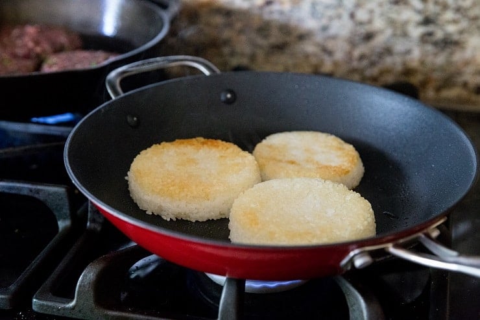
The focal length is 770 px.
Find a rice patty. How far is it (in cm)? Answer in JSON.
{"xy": [300, 213], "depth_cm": 55.5}
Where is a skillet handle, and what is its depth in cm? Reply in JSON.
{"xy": [154, 66], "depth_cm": 65.6}
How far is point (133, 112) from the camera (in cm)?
65.7
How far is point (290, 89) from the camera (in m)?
0.702
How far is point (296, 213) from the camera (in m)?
0.555
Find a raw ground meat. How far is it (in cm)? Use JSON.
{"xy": [75, 60], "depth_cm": 76.7}
